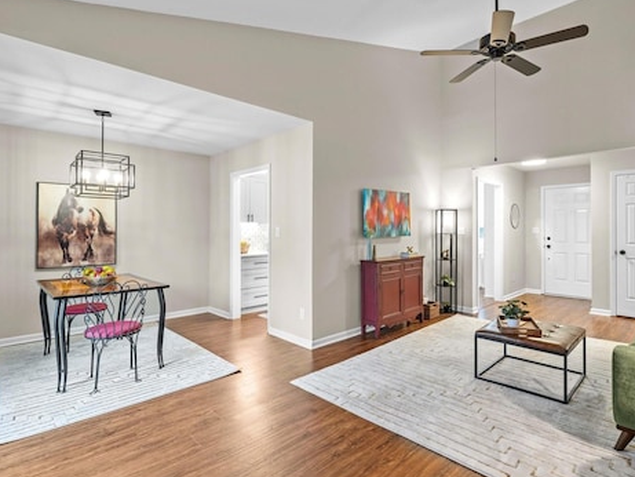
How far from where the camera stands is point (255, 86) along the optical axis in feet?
12.3

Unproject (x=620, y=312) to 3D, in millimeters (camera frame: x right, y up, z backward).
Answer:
(4590, -1114, -5036)

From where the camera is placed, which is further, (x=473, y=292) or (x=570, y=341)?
(x=473, y=292)

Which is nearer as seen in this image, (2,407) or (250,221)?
(2,407)

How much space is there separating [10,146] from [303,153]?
340 centimetres

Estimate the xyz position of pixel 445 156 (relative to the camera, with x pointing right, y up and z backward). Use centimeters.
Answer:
(217, 138, -585)

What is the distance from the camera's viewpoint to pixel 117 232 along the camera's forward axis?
5430 mm

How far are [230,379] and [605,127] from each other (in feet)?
16.6

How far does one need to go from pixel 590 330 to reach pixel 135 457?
5149 millimetres

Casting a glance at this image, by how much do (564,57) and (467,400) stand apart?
4482mm

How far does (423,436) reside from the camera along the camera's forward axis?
7.86 feet

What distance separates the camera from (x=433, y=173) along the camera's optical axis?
5800mm

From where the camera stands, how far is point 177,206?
19.5 feet

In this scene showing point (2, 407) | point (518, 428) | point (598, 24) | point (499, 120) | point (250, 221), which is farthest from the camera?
point (250, 221)

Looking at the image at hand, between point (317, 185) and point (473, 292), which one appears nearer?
point (317, 185)

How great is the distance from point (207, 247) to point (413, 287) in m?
3.42

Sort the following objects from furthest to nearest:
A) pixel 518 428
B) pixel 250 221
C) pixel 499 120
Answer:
1. pixel 250 221
2. pixel 499 120
3. pixel 518 428

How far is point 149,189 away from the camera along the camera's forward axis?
5.67 metres

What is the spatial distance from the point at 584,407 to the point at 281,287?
10.8 ft

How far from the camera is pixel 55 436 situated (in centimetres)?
271

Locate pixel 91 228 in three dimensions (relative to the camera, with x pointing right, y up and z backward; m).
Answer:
(-2.91, 0.15, -5.21)

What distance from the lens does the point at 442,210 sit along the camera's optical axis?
574 cm

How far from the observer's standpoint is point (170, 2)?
2.95 metres
